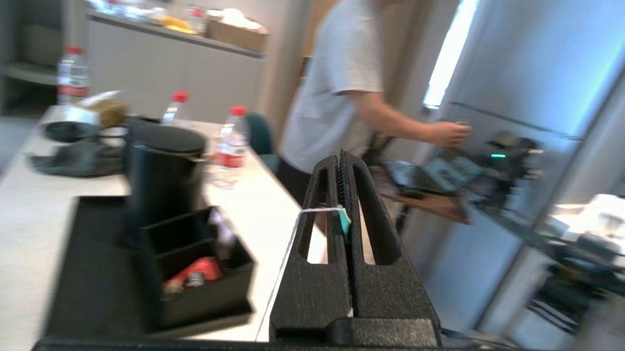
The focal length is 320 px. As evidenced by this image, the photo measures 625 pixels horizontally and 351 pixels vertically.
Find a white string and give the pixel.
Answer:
(310, 210)

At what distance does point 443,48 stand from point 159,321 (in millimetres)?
3446

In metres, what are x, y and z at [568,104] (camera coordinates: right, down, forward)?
(0.974, -0.277, 1.204)

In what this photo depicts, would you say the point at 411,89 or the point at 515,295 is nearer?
the point at 515,295

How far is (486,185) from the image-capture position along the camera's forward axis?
1234mm

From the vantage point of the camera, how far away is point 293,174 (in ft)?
4.141

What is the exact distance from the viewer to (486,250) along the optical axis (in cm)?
140.2

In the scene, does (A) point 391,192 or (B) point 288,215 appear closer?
(B) point 288,215

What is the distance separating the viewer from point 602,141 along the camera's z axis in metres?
1.207

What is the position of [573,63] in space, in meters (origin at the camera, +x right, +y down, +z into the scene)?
(0.985, -0.432, 1.193)

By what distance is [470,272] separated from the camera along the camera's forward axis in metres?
1.460

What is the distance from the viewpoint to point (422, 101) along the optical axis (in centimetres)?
333.0

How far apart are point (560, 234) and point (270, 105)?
80.97 inches

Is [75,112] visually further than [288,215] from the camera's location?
Yes

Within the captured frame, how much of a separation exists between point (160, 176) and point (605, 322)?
4.342 ft

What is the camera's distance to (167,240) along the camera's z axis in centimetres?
51.4

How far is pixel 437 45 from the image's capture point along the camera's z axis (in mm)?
3087

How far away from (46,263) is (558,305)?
4.116ft
